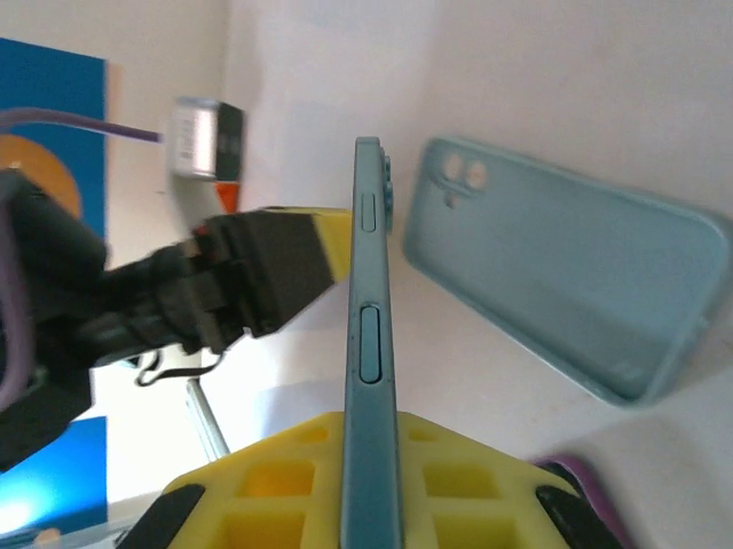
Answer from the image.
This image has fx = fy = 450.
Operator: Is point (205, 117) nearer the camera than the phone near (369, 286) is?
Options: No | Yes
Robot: No
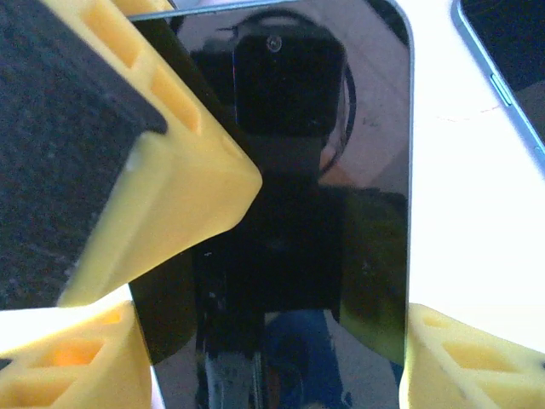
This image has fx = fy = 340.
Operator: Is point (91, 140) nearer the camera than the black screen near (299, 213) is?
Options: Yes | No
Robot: Yes
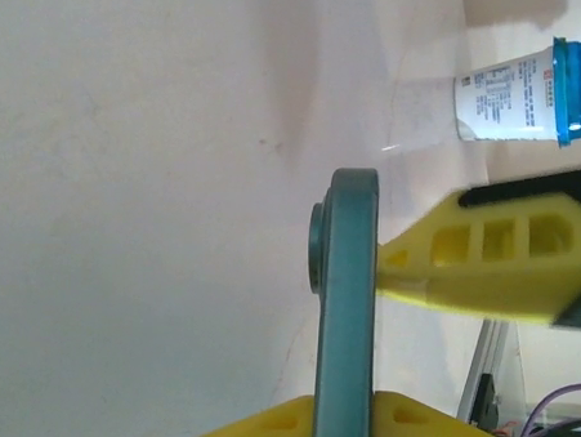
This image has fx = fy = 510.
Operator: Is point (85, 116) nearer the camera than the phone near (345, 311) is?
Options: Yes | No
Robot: No
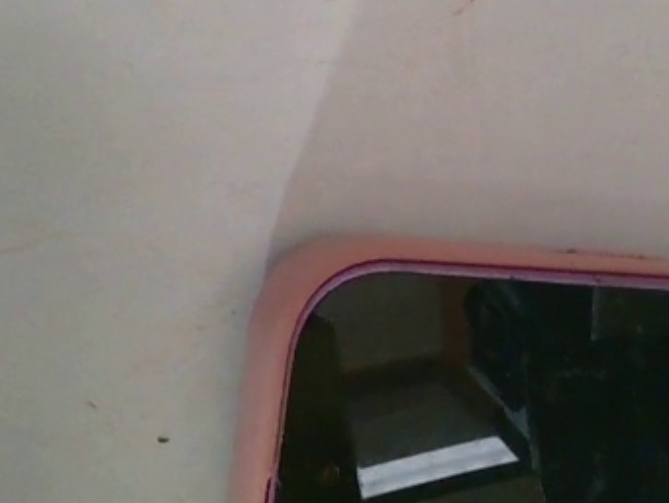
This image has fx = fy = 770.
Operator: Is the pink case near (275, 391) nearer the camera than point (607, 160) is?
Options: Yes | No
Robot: Yes
